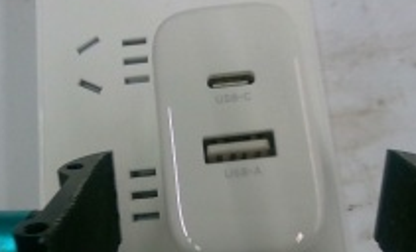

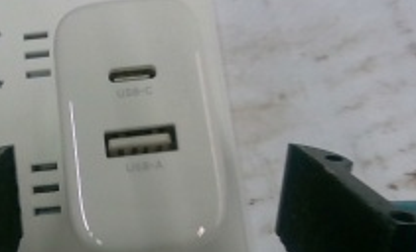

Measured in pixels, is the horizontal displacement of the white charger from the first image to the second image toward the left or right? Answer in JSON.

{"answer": "left"}

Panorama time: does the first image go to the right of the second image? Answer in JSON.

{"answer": "no"}

